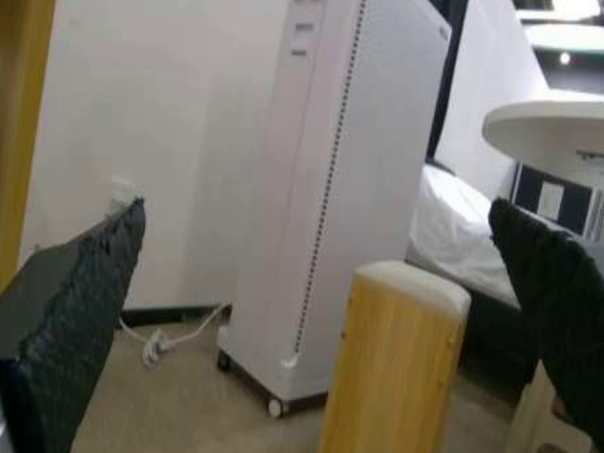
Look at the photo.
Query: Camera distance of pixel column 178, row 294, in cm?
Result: The depth is 161.1 centimeters.
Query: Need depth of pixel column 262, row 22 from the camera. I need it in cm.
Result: Looks like 168.0 centimeters.
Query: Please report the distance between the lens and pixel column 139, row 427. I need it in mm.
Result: Approximately 1011 millimeters.
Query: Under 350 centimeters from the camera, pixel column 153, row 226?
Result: Yes.
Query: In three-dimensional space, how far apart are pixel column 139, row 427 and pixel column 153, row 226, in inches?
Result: ~23.3 inches
